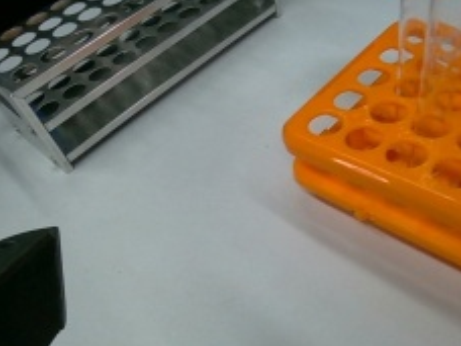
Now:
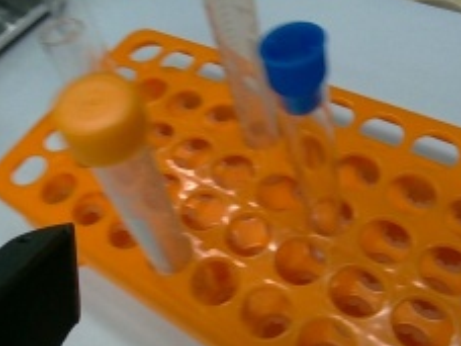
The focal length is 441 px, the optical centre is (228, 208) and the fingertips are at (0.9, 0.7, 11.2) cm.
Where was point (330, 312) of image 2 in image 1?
out of view
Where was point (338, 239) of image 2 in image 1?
out of view
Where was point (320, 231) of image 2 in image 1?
out of view
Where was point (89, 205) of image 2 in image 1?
[403, 151]
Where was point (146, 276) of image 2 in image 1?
out of view
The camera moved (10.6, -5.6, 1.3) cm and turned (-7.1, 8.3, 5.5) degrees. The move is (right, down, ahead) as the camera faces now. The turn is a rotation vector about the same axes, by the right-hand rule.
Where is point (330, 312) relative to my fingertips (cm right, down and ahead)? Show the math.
In image 1: out of view, so can't triangulate
Depth by eye ≈ 14.7 cm
Right of the camera = (x - centre x) · depth / focal length = (330 - 228) · 14.7 / 441 = 3.4 cm
Down from the camera = (y - centre y) · depth / focal length = (312 - 208) · 14.7 / 441 = 3.5 cm
Offset = (right, down, depth) - fingertips = (3.4, 3.5, 14.7) - (0.9, 0.7, 11.2) = (2.5, 2.8, 3.5) cm
Between the fingers? no
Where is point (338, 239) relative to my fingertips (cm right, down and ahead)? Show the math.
In image 1: out of view, so can't triangulate
Depth by eye ≈ 16.1 cm
Right of the camera = (x - centre x) · depth / focal length = (338 - 228) · 16.1 / 441 = 4.0 cm
Down from the camera = (y - centre y) · depth / focal length = (239 - 208) · 16.1 / 441 = 1.1 cm
Offset = (right, down, depth) - fingertips = (4.0, 1.1, 16.1) - (0.9, 0.7, 11.2) = (3.1, 0.4, 4.9) cm
Between the fingers? no
